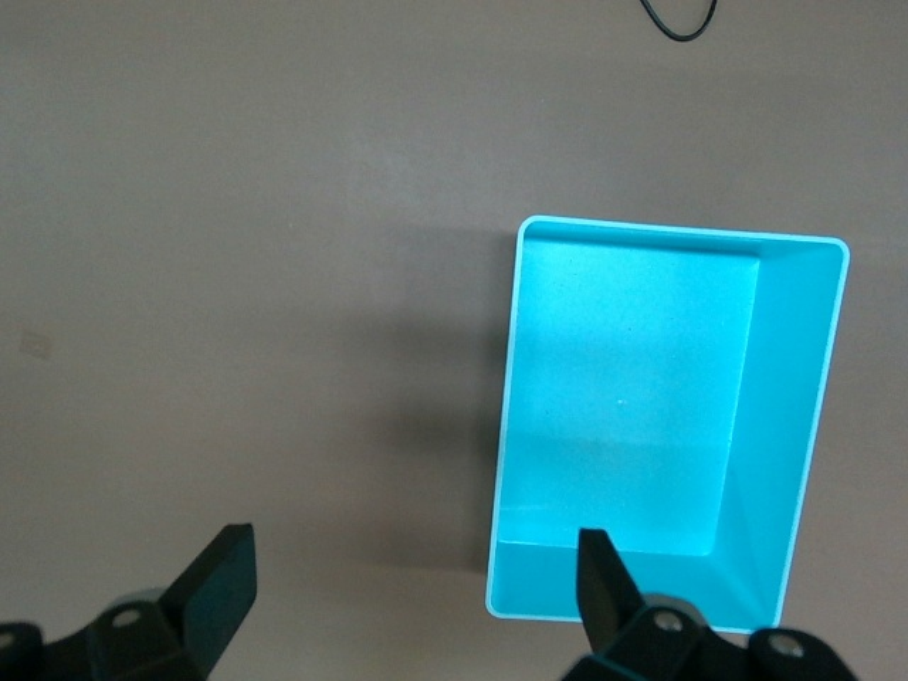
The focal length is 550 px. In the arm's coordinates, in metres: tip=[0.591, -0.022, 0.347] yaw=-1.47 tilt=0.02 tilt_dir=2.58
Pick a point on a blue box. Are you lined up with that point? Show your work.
Blue box: at (670, 348)
Spot straight below the gripper: (447, 356)
Offset right in the image ≈ 0.205 m
Offset up in the image ≈ 0.004 m
Image right, in the arm's axes = (cos(yaw), sin(yaw)) = (cos(-1.47), sin(-1.47)) = (0.101, -0.995)
Image up, in the arm's axes = (-sin(yaw), cos(yaw)) = (0.995, 0.101)
Move = offset right × image right + offset up × image up = 0.205 × (0.101, -0.995) + 0.004 × (0.995, 0.101) = (0.025, -0.204) m
Goal = tip + move = (0.591, -0.022) + (0.025, -0.204) = (0.616, -0.226) m
Length of the move = √(0.025² + (-0.204)²) = 0.206 m
Lined up (within 0.02 m)? 0.206 ≥ 0.02, so no
